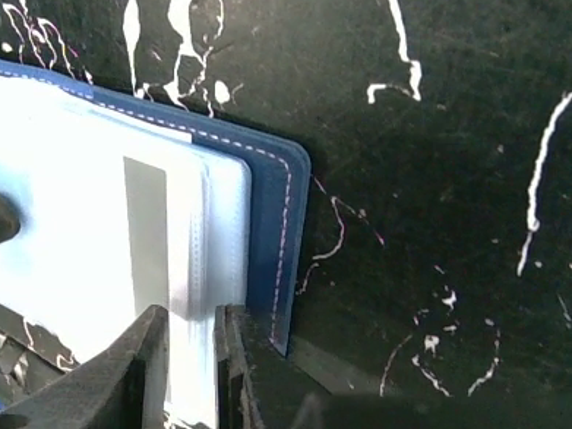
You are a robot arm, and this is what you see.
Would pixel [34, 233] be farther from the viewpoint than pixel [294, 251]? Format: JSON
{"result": true}
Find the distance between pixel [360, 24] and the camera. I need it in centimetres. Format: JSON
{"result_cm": 10.7}
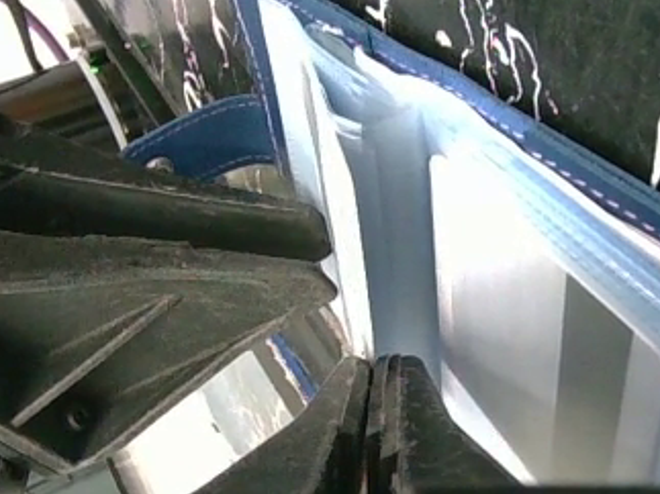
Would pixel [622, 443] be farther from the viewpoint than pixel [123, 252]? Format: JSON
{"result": false}
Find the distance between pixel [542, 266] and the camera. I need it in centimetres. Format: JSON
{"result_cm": 11.1}
